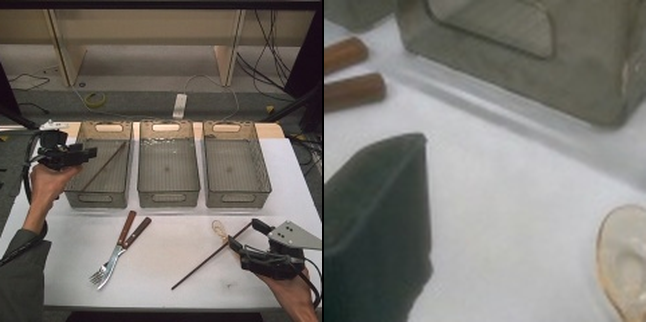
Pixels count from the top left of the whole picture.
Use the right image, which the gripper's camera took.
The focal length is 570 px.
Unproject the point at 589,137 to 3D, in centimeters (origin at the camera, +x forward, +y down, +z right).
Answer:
(28.1, -1.2, 5.3)

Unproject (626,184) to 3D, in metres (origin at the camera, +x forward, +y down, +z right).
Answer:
(0.255, 0.011, 0.065)

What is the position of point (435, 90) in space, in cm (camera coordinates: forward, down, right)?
(32.3, -4.0, -2.7)

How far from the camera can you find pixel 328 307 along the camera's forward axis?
0.071 m

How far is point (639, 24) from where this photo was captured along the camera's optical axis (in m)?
0.249

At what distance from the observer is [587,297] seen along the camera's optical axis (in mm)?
217

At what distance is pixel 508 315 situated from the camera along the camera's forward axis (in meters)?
0.215

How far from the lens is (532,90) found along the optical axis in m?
0.297

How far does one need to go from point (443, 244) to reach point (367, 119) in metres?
0.099

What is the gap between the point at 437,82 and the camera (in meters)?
0.328

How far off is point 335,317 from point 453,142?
0.722 feet

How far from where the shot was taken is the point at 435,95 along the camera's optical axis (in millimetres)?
320

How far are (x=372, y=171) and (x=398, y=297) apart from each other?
1.9 cm

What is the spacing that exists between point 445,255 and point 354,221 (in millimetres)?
168

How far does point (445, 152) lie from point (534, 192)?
5.2 cm

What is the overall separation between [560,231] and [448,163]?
6.9 centimetres

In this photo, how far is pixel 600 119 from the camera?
0.914 feet

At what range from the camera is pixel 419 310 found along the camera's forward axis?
223 millimetres
